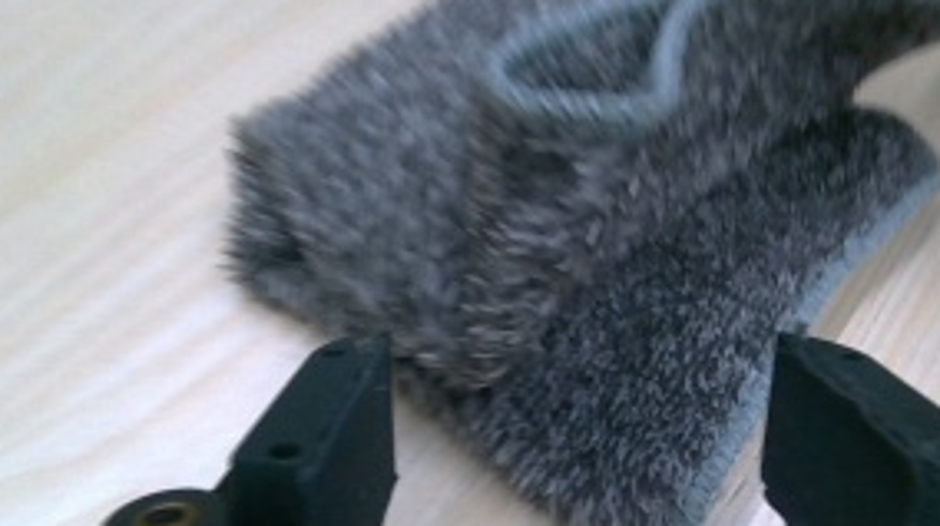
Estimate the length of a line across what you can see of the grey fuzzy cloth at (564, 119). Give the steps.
Real span ≈ 12.0 cm
Edges: (416, 18), (826, 297)
Span in pixels = √((826 - 416)² + (297 - 18)²) = 496 px
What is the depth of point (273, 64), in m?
0.211
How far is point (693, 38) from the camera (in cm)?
13.4
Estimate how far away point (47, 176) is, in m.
0.184
